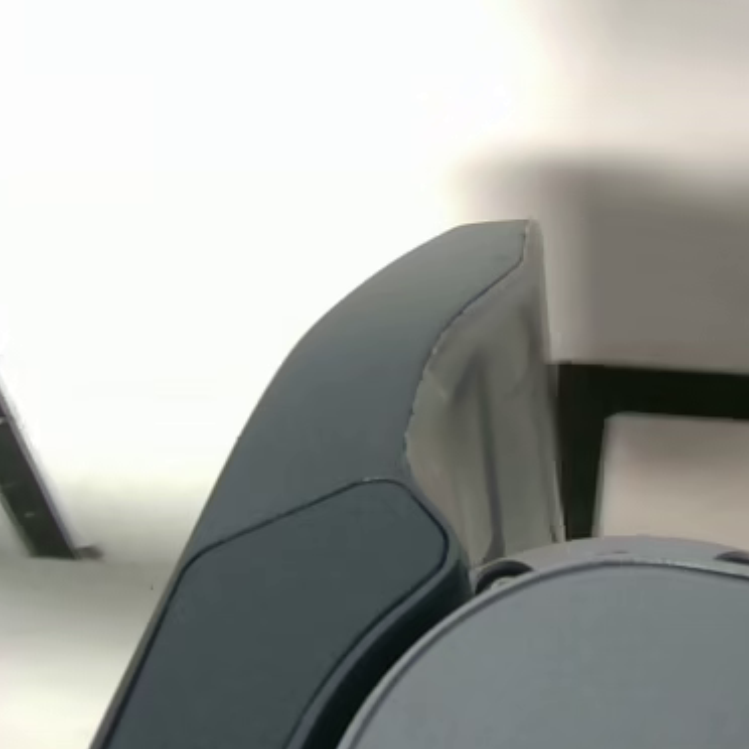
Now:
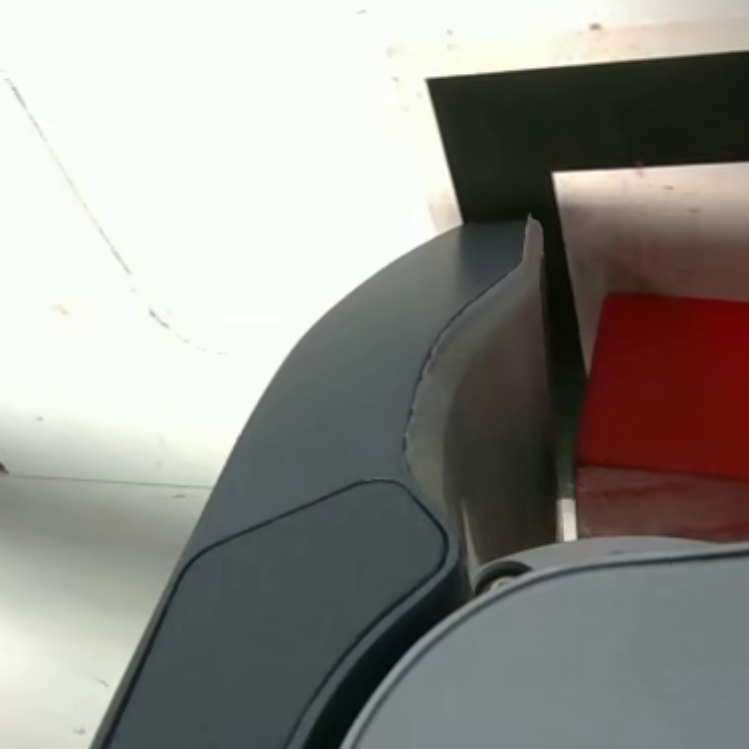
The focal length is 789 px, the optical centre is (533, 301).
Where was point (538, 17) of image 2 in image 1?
[618, 348]
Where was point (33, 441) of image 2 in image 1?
[145, 541]
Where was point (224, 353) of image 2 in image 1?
hidden
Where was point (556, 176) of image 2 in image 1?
[606, 420]
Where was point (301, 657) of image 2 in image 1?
on the gripper
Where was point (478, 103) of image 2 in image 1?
[572, 381]
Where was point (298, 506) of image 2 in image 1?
on the gripper
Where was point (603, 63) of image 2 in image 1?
[647, 372]
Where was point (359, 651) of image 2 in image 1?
on the gripper
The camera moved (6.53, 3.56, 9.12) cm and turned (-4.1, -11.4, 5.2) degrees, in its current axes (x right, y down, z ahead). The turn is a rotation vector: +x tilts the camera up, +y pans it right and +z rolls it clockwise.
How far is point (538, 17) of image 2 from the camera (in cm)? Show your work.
In image 1: (618, 348)
Lens distortion: small
Corrected for the turn = (618, 348) rotated by (4.1, 11.4, -5.2) degrees = (784, 277)
Disparity in y = 277 - 17 = 260 px
Pixels from centre = 277 - 301 = -24 px
Depth = (focal length * move down - pixels from centre * move ahead) / disparity = (789 * 3.56 - (-24) * 9.12) / 260 = (2808.84 - (-218.88)) / 260 = 3027.72 / 260 = 11.6 cm
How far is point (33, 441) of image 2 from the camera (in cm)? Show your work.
In image 1: (145, 541)
Lens distortion: small
Corrected for the turn = (145, 541) rotated by (4.1, 11.4, -5.2) degrees = (348, 490)
Disparity in x = 348 - 33 = 315 px
Pixels from centre = 348 - 533 = -185 px
Depth = (focal length * move right - pixels from centre * move ahead) / disparity = (789 * 6.53 - (-185) * 9.12) / 315 = (5152.17 - (-1687.2)) / 315 = 6839.37 / 315 = 21.7 cm
